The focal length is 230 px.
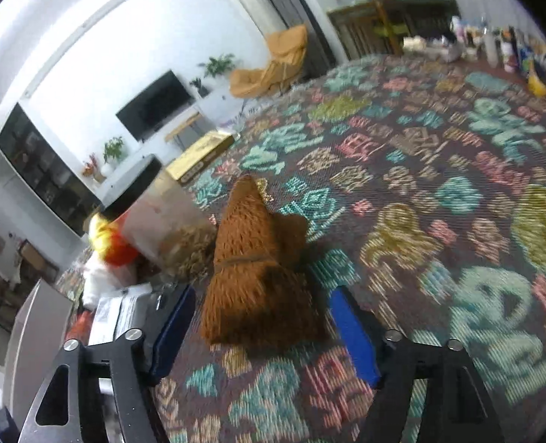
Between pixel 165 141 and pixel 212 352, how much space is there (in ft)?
8.949

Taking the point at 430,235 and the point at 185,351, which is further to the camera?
the point at 185,351

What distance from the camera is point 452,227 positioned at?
154 millimetres

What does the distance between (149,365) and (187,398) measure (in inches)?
6.10

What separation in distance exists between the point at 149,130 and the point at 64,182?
1.451 metres

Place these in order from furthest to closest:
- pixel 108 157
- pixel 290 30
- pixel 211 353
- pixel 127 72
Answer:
pixel 108 157
pixel 127 72
pixel 290 30
pixel 211 353

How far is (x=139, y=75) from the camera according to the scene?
200.3 cm

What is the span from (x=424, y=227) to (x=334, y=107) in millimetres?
307

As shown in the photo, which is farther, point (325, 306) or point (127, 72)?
point (127, 72)

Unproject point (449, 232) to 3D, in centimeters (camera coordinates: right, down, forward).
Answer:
(14.7, 0.8, 15.2)

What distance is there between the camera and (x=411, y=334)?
122mm

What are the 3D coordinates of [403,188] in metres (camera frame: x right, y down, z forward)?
(0.130, -0.033, 0.204)

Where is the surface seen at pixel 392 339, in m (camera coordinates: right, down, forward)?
(0.044, 0.042, 0.068)

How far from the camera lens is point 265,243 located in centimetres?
14.6

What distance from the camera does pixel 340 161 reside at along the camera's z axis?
27.5cm

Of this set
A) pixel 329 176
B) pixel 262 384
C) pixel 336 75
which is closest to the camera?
pixel 262 384

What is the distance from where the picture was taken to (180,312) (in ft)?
0.287

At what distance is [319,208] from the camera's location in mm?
240

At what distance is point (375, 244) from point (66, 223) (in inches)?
153.06

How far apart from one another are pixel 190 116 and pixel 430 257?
280.9cm

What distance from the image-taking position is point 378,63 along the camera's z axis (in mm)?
474

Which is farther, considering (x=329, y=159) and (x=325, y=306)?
(x=329, y=159)

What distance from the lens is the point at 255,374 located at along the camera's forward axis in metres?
0.153
